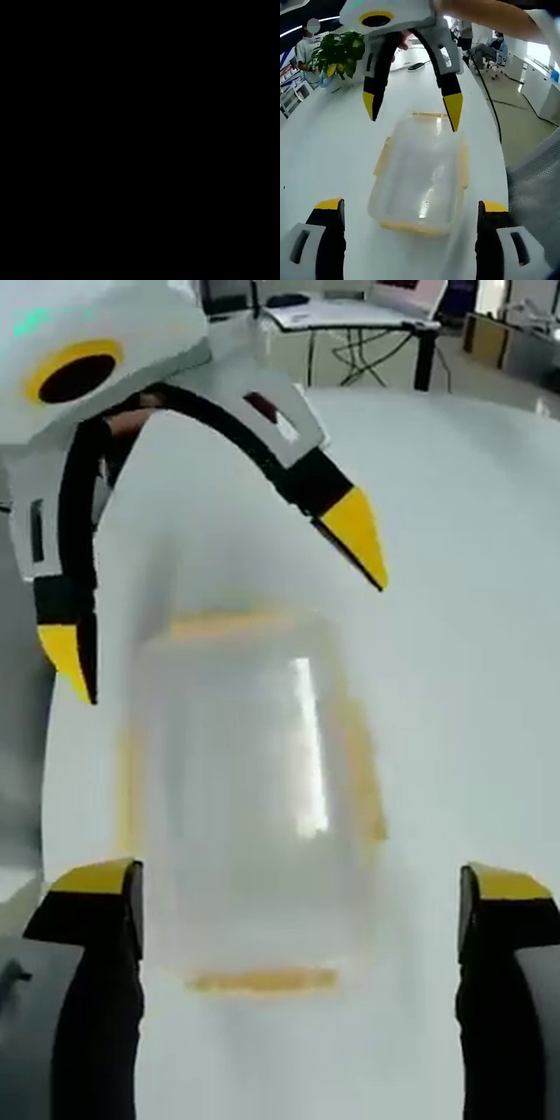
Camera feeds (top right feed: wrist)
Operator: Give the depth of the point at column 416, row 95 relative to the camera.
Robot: 37.9 centimeters
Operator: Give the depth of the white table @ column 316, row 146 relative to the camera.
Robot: 28.1 centimeters
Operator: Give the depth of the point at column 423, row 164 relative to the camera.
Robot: 22.8 centimeters
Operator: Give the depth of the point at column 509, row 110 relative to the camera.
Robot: 152.8 centimeters
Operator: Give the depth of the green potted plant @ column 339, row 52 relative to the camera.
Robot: 33.5 centimeters
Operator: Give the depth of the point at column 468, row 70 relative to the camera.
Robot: 53.2 centimeters
